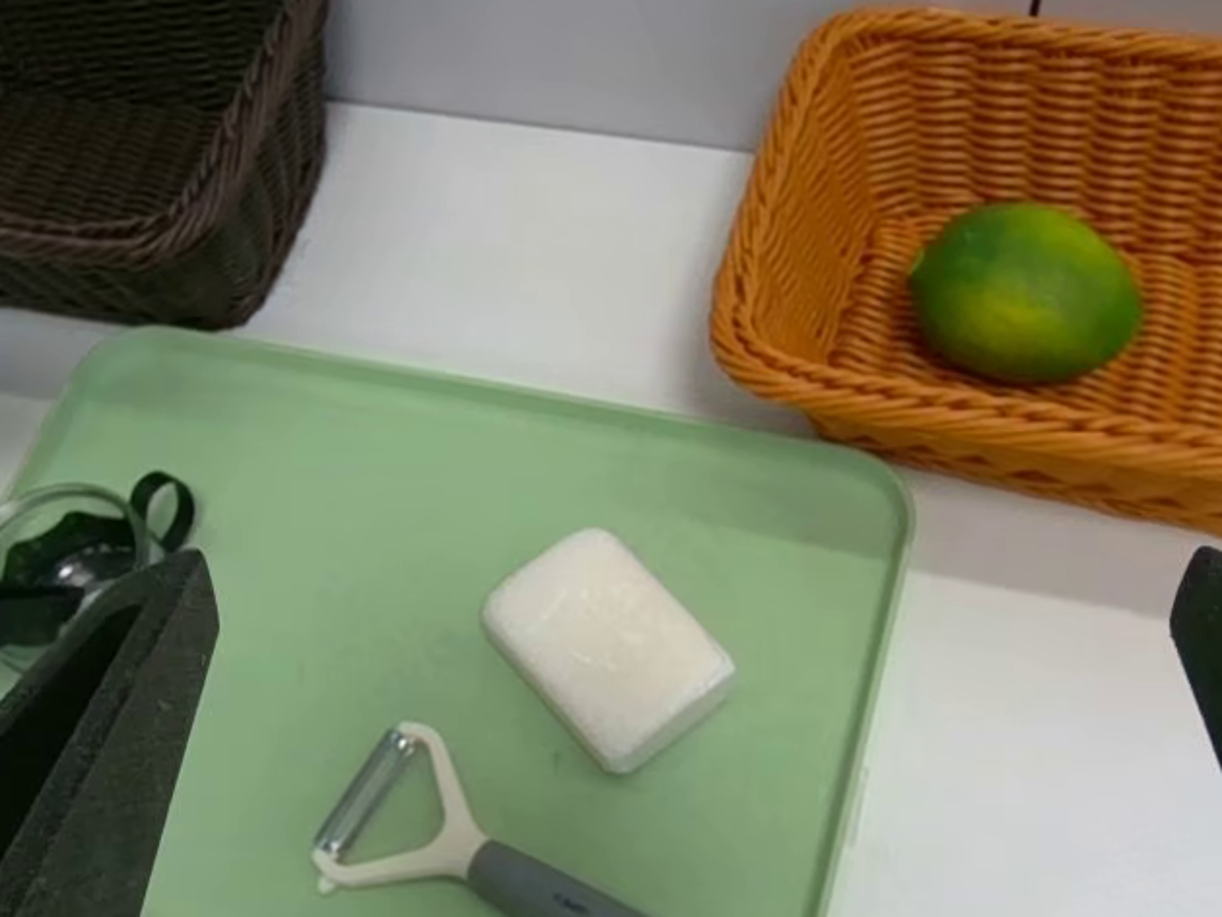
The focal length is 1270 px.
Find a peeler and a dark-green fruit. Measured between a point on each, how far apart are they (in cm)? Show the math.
Peeler: pixel (494, 869), depth ≈ 44.1 cm
Dark-green fruit: pixel (1020, 292), depth ≈ 45.6 cm
Offset in the image plane ≈ 28.0 cm
Depth offset = 45.6 - 44.1 = 1.5 cm
Straight-line distance = sqrt(offset in the image plane^2 + depth offset^2) = sqrt(28.0^2 + 1.5^2) = 28.0 cm
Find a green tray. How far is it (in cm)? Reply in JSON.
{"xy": [300, 445], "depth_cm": 55.5}
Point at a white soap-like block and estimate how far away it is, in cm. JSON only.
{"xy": [607, 649], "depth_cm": 46.3}
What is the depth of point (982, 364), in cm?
48.1
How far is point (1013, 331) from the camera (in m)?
0.462
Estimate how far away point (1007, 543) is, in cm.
49.3
